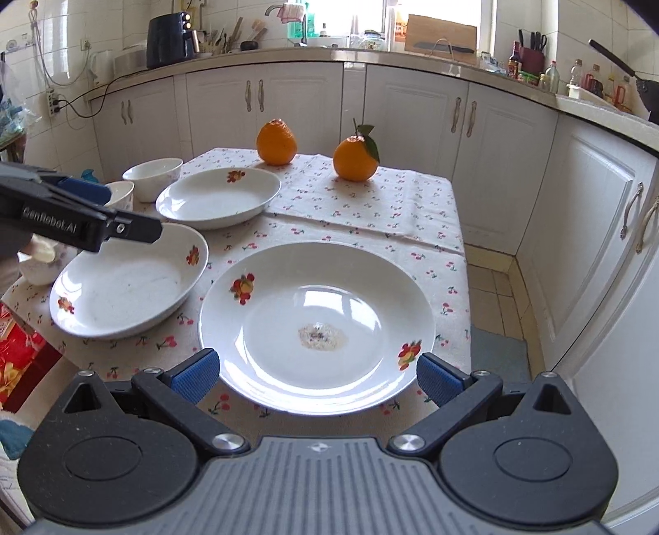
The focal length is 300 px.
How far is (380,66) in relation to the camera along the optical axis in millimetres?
902

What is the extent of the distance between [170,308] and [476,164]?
3.851 feet

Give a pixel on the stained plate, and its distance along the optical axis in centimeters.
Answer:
(317, 324), 25.7 centimeters

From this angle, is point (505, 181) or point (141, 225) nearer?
point (141, 225)

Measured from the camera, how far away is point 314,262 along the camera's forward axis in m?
0.297

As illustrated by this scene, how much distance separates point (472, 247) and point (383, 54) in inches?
34.80

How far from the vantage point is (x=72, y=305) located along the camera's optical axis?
0.241 metres

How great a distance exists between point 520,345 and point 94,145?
2509 millimetres

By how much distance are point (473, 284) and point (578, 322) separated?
58.1 cm

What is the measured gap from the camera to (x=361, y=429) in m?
0.188

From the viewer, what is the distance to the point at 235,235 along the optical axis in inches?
14.75

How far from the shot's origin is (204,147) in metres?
1.326

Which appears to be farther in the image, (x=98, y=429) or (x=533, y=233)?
(x=533, y=233)

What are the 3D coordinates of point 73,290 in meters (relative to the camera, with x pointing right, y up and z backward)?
(-0.266, -0.008, -0.254)

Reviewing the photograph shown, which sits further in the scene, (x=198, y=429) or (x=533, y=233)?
(x=533, y=233)

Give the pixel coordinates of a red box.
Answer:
(20, 362)

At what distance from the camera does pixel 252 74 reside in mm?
1043

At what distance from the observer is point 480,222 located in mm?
1154

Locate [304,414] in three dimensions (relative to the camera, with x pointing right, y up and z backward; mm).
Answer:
(-8, -74, -162)
